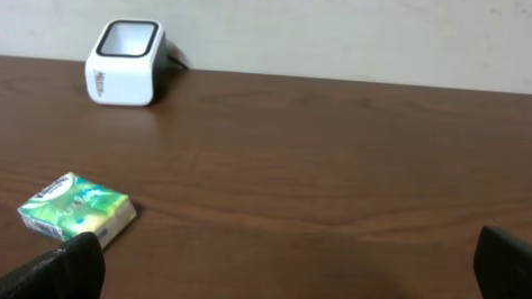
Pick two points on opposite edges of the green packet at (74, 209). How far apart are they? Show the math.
True span ≈ 7.3 cm
Opposite edges: (37, 194), (120, 229)
Span in pixels = √((120 - 37)² + (229 - 194)²) = 90 px
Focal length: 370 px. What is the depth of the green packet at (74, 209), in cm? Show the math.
Distance from the camera = focal length · true span / span in pixels = 370 · 7.3 / 90 = 30.0 cm
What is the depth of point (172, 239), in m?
0.303
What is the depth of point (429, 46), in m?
0.557
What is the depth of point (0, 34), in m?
0.598
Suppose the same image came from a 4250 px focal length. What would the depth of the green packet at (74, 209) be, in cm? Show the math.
Distance from the camera = focal length · true span / span in pixels = 4250 · 7.3 / 90 = 344.7 cm
